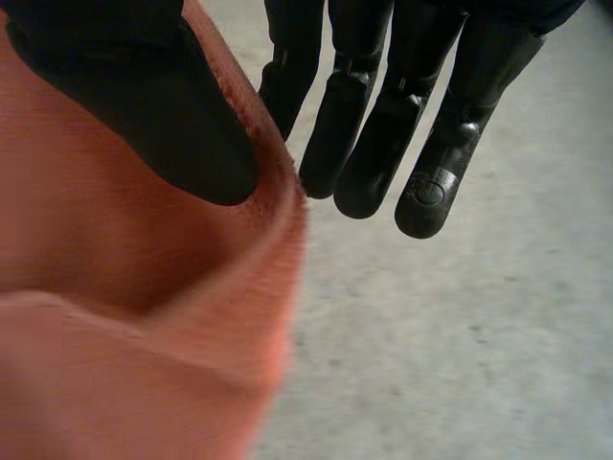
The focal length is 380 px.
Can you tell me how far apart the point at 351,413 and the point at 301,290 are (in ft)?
0.65

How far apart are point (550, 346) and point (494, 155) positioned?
1.271 ft

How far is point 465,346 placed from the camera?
0.64 m

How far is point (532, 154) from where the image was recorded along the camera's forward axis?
0.82m

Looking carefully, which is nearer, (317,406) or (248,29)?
(317,406)

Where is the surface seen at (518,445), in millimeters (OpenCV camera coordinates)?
(347, 351, 601)

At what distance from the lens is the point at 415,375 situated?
60.4cm

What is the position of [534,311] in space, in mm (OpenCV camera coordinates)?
(427, 157, 690)

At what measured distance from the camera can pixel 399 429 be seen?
0.57m

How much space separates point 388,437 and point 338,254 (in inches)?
11.36

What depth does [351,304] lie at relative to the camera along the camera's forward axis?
615 millimetres

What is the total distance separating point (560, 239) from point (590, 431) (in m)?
0.35

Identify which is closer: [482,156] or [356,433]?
[356,433]

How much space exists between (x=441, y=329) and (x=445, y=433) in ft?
0.52

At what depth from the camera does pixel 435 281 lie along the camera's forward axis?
665 millimetres

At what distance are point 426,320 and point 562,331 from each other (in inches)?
10.79

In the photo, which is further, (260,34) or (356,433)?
(260,34)

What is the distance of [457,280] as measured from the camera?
675 millimetres

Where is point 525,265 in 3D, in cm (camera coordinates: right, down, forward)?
(42.6, 7.5, 71.9)

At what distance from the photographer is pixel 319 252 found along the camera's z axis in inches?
24.92

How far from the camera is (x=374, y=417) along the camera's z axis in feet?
1.86
